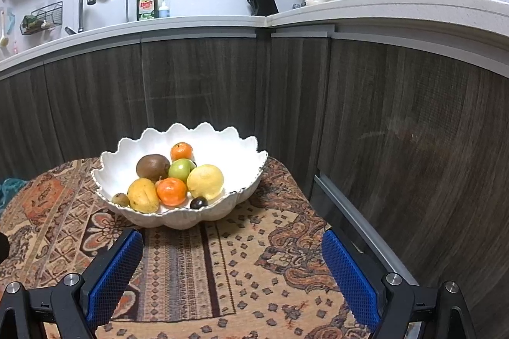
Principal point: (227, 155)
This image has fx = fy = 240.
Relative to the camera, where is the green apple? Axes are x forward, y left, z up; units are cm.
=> 37.6, 7.9, -1.2
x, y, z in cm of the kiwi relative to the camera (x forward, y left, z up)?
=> 38.1, 13.2, -0.6
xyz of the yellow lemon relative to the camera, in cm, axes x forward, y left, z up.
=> 34.1, 3.7, -2.8
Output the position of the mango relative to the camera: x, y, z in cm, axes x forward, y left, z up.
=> 32.5, 12.8, -4.7
